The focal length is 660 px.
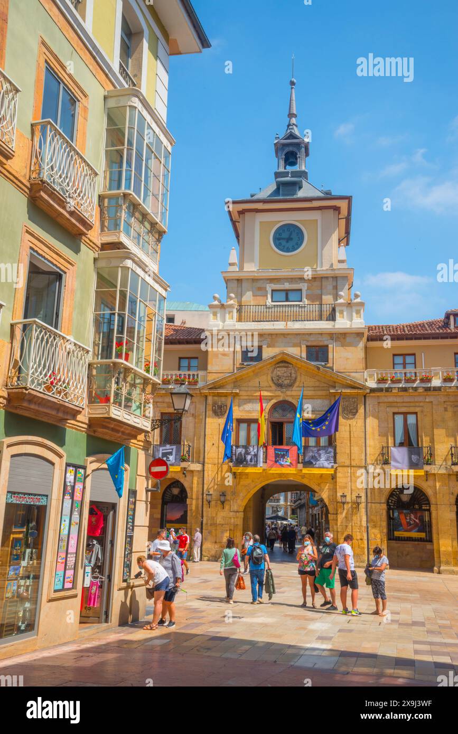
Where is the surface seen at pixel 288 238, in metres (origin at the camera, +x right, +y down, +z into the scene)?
(3.49, -7.50, 38.56)

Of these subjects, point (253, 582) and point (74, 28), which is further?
point (253, 582)

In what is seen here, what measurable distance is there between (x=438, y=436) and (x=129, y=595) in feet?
74.6

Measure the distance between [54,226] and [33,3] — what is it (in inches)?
133

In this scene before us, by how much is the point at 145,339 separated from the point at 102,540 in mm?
4090

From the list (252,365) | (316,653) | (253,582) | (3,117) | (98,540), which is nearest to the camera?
(3,117)

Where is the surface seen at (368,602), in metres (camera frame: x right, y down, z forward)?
(3.90, 6.59, 18.42)

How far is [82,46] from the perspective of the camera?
1193 cm

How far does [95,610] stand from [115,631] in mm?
594

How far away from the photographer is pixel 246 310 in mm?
36844

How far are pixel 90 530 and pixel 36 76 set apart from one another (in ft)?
26.7

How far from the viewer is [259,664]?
973 cm

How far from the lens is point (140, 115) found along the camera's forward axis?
13039mm

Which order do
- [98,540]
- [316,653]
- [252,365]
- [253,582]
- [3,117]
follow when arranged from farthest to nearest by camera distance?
1. [252,365]
2. [253,582]
3. [98,540]
4. [316,653]
5. [3,117]

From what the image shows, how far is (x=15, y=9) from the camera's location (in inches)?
382

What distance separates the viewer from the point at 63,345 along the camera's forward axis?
10492 mm

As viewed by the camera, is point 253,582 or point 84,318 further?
point 253,582

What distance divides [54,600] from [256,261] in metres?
29.9

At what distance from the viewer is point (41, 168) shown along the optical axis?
1006cm

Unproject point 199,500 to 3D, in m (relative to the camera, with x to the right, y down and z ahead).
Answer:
(-1.53, 6.88, 34.00)

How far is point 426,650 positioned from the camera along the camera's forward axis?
1142cm

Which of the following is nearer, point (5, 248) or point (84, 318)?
point (5, 248)

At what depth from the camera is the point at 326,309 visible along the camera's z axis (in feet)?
118
